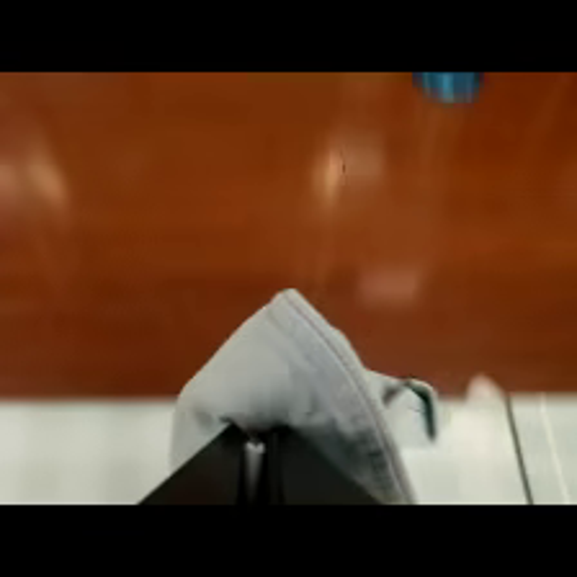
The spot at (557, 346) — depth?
Roughly 637mm from the viewpoint.
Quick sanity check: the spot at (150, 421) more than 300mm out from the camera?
yes
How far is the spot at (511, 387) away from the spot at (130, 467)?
Best guess: 404mm.
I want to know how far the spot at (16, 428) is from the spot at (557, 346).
About 574mm, straight-line.
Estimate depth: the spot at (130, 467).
About 583mm from the camera.
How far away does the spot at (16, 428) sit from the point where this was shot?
598mm or so.
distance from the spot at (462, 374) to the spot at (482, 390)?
I'd say 27mm.
